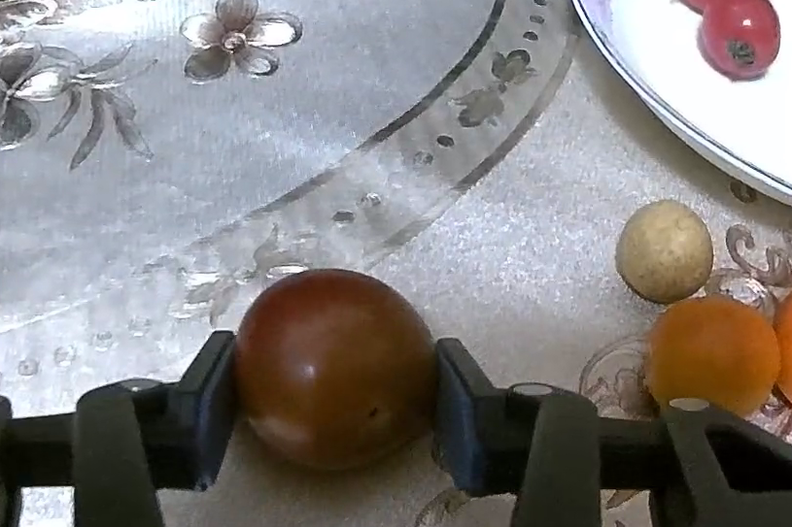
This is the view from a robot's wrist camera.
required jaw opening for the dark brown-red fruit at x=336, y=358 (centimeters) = 4
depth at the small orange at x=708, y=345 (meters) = 0.14
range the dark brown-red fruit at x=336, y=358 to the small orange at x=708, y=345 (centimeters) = 8
